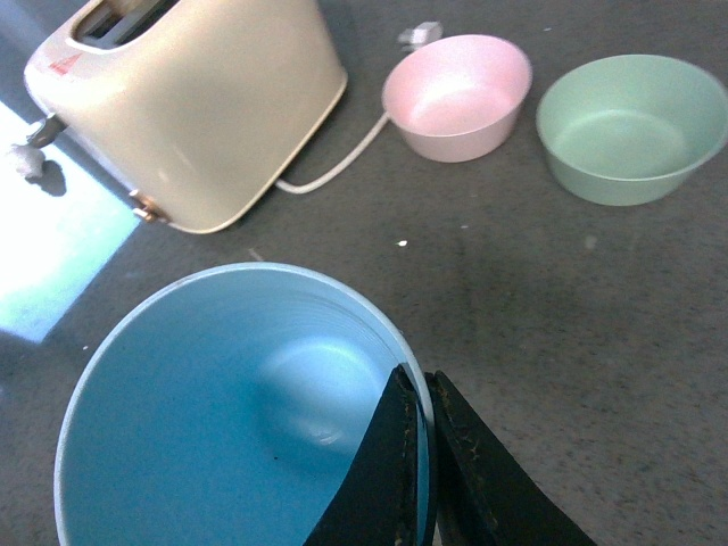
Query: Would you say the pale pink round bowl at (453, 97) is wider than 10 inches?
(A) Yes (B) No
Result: B
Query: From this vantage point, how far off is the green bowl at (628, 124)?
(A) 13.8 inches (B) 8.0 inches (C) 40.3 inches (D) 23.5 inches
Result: A
